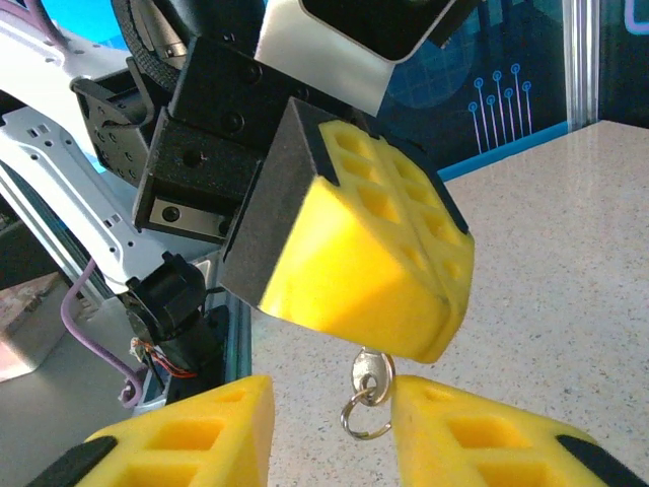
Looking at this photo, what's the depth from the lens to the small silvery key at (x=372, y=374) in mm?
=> 93
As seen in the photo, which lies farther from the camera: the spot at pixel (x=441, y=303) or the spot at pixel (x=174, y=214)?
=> spot at pixel (x=174, y=214)
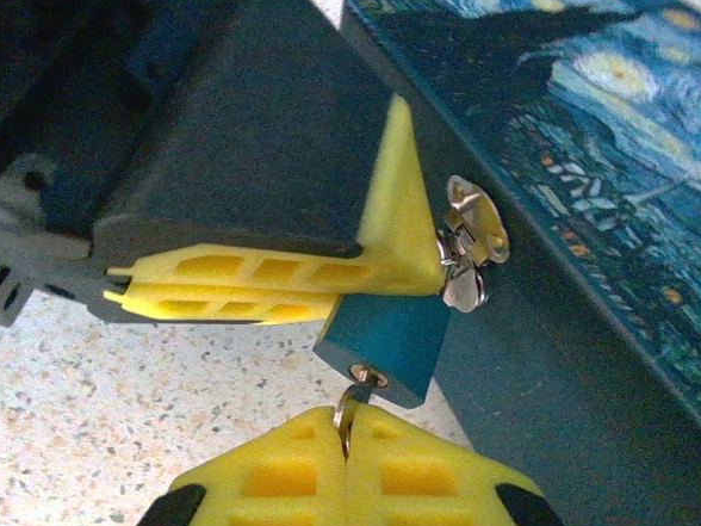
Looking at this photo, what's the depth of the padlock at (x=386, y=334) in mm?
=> 92
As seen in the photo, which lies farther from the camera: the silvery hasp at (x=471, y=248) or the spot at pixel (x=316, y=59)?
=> silvery hasp at (x=471, y=248)
